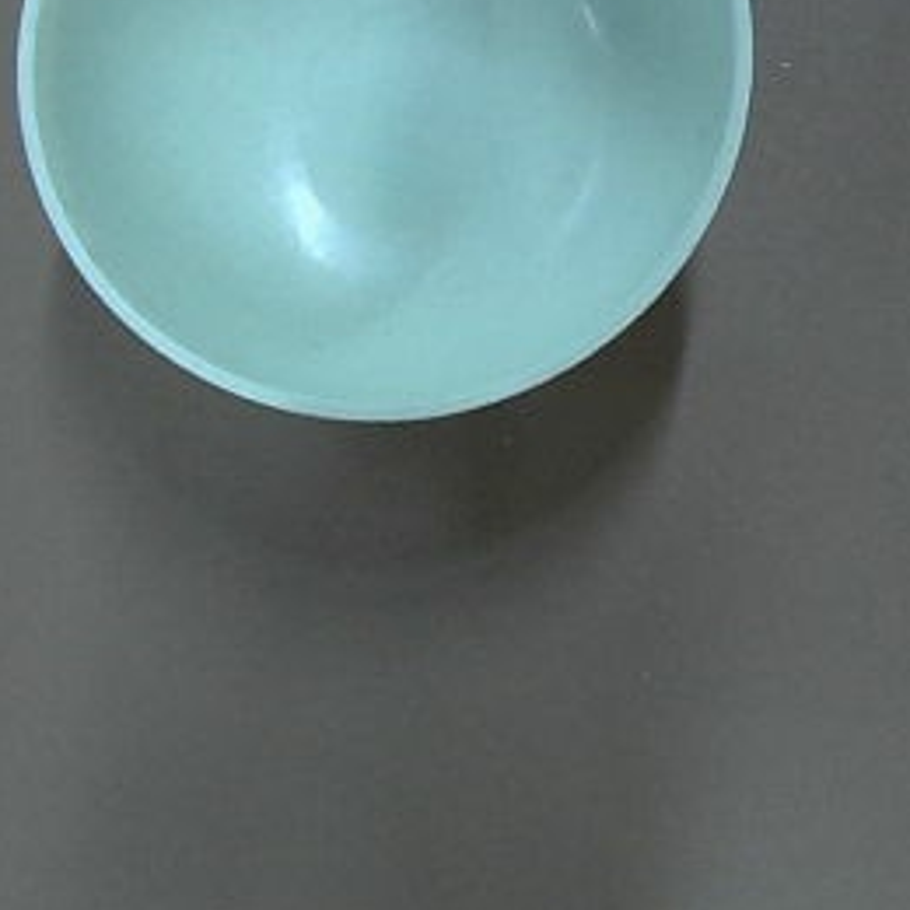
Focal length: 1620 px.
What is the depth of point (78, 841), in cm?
33.7
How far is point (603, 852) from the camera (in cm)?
33.3
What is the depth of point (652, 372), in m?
0.345
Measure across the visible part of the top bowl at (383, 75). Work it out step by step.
Physical size ≈ 13.5 cm
Opposite edges: (19, 63), (750, 63)
Size in the image = 750 - 19 = 731 px
